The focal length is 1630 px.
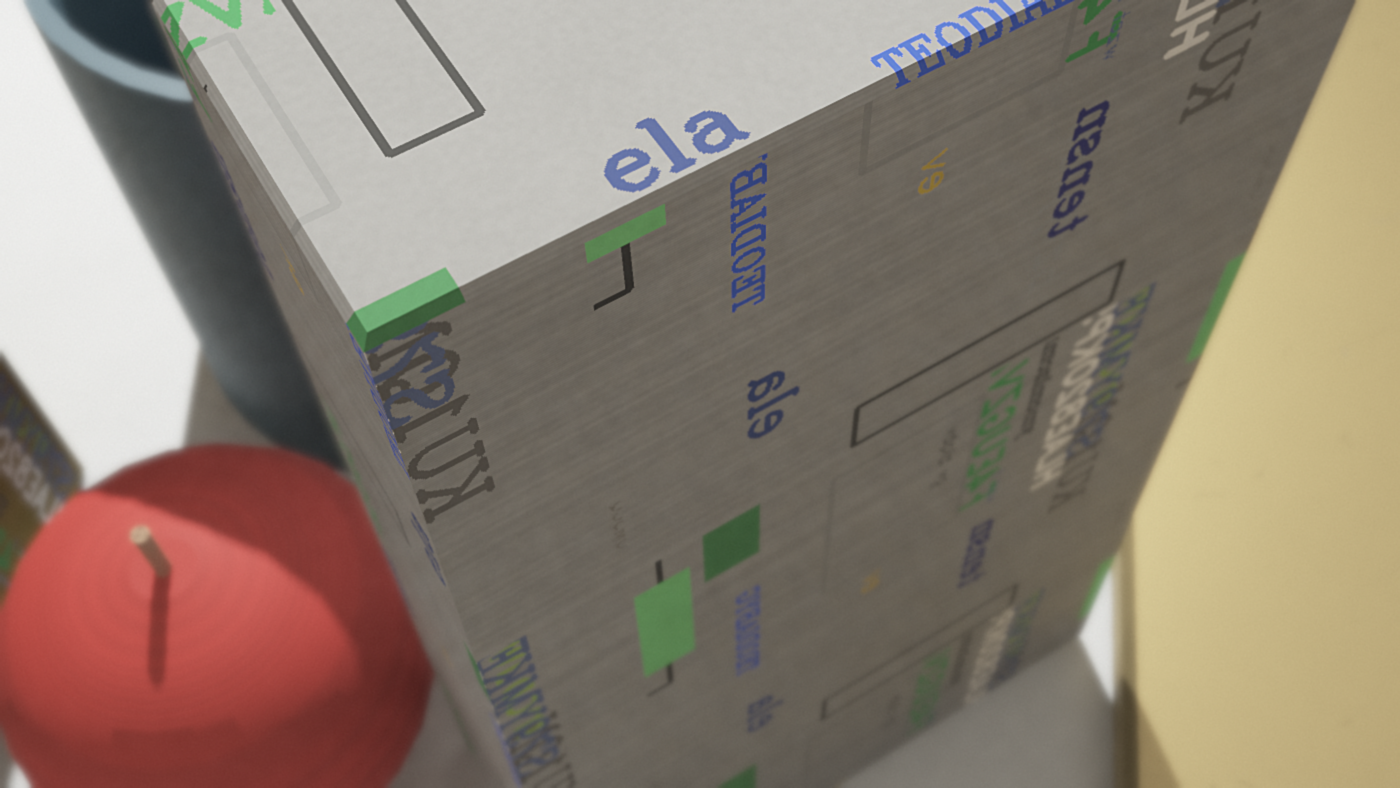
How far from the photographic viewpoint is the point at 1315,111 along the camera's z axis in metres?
0.315

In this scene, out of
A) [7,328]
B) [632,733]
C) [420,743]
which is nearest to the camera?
[632,733]

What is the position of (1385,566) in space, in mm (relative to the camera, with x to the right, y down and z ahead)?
(111, 28, 264)

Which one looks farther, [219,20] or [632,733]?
[632,733]

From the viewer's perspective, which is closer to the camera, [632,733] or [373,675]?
[632,733]

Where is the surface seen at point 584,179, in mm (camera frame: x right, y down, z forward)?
(-8, -15, 114)

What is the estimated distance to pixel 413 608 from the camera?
0.681ft

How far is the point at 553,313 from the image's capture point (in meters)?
0.116

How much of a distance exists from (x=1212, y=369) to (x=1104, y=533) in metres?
0.065

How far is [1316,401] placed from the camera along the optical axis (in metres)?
0.281

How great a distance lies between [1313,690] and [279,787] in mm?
156

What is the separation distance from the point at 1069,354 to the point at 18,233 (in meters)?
0.229

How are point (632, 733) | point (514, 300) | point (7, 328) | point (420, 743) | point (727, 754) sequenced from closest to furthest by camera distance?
point (514, 300) < point (632, 733) < point (727, 754) < point (420, 743) < point (7, 328)

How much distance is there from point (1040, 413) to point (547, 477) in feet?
0.235

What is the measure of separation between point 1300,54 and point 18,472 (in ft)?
0.690

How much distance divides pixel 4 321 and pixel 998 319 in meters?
0.222

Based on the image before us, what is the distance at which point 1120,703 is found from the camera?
0.843ft

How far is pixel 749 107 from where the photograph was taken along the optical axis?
0.117m

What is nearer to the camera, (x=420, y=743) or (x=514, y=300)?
(x=514, y=300)

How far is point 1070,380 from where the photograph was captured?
18.1 cm

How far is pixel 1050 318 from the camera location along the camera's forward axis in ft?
0.542

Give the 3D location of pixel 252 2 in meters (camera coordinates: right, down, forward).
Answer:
(-0.034, -0.030, 0.124)

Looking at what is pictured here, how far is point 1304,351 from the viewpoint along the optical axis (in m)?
0.286
